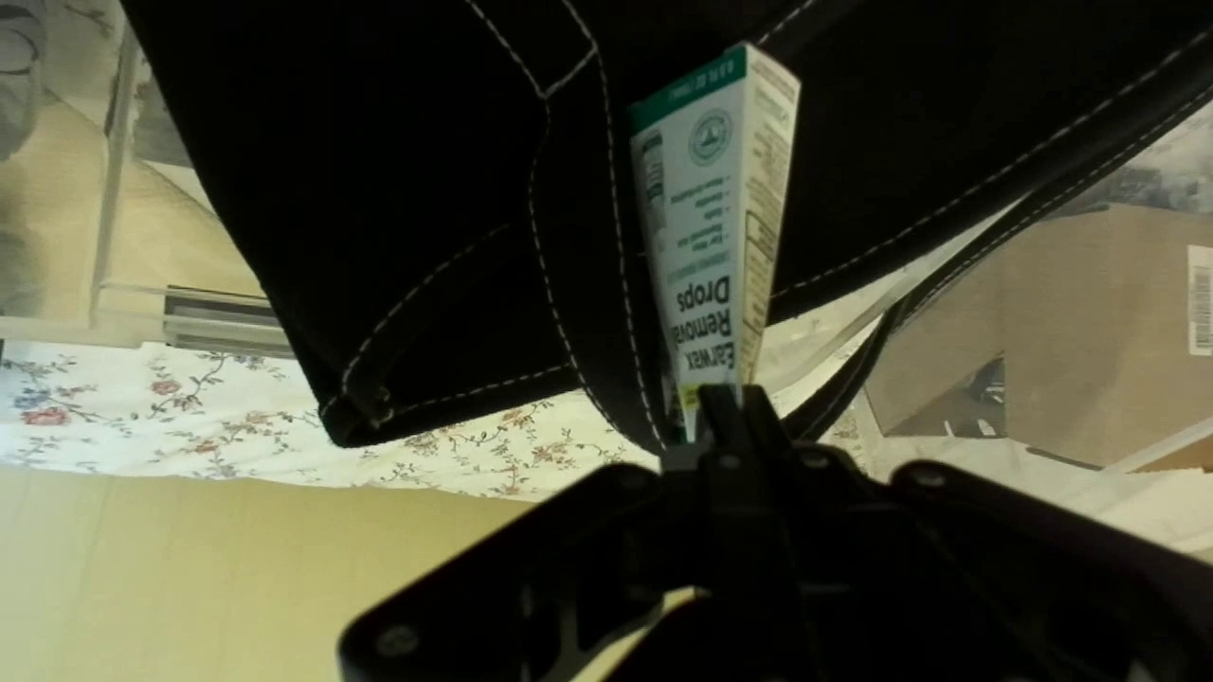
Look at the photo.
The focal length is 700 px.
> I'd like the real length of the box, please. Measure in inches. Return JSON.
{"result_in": 3.3}
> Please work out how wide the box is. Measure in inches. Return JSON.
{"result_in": 1.4}
